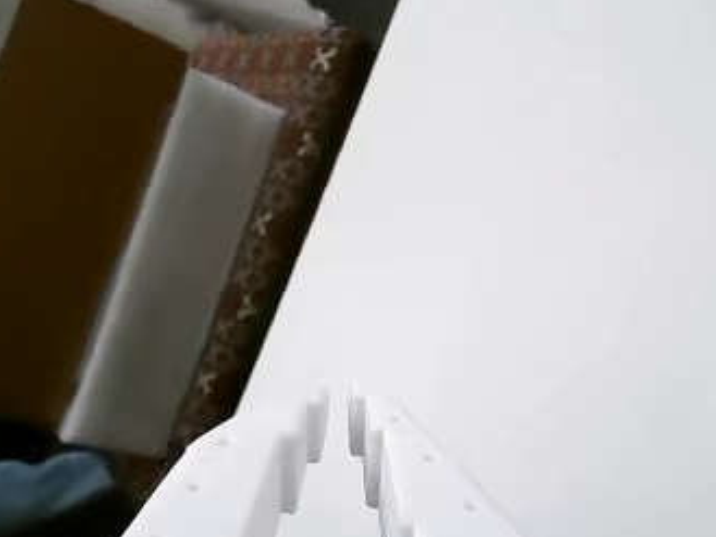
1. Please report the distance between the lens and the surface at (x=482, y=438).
13.0 in
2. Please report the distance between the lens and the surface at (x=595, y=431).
11.5 in
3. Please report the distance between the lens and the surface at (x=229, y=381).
33.7 in
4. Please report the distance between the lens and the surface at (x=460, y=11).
16.6 in
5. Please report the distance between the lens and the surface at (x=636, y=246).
11.8 in
